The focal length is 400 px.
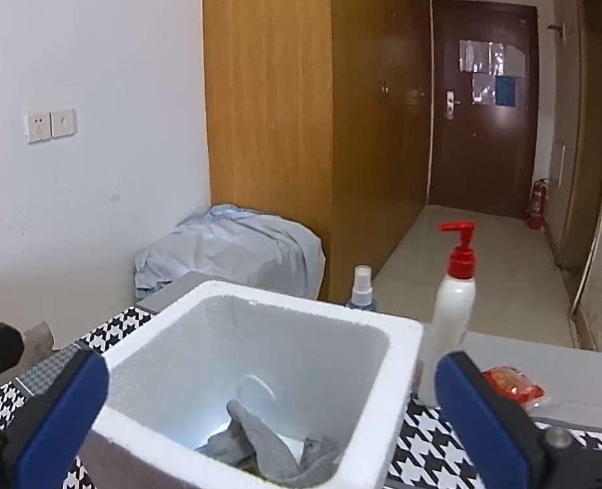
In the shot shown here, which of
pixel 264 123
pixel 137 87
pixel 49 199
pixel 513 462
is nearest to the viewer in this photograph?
pixel 513 462

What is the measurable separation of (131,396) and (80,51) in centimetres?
120.9

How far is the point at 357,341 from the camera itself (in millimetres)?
267

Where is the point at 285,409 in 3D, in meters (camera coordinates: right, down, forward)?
(-0.012, 0.140, 0.315)

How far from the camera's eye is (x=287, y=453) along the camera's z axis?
0.249 metres

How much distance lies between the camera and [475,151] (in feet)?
11.267

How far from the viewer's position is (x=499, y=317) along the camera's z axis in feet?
6.246

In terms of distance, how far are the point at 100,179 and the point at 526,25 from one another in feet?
11.944

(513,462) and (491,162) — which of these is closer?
(513,462)

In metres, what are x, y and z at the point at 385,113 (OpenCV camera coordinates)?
(0.462, -0.702, 2.023)

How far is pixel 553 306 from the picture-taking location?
195.6cm

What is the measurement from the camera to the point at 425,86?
10.403 ft

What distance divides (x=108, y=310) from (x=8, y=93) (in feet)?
2.768

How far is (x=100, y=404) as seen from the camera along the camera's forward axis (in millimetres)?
96

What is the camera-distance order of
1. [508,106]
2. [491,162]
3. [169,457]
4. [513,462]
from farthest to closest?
[491,162] → [508,106] → [169,457] → [513,462]

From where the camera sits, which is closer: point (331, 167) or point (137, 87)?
point (137, 87)

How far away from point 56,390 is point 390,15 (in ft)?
7.698

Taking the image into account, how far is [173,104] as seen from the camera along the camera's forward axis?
56.31 inches

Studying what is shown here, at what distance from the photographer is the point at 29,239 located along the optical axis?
3.236 ft

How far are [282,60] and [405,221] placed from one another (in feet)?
6.143

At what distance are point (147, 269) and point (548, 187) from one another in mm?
3374

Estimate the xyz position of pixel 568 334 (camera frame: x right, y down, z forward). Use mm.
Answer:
(1408, 470, 1686)

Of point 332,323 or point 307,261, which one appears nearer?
point 332,323
